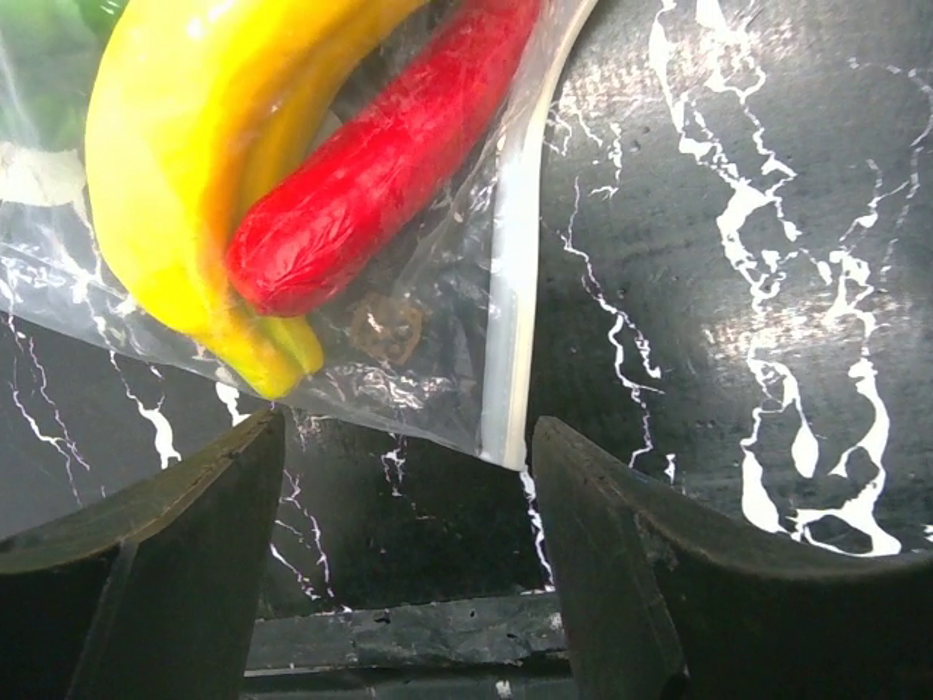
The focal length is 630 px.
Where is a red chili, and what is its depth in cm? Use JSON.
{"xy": [328, 218], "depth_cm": 15.3}
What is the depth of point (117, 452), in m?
0.239
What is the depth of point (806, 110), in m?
0.163
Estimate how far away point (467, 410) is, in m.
0.201
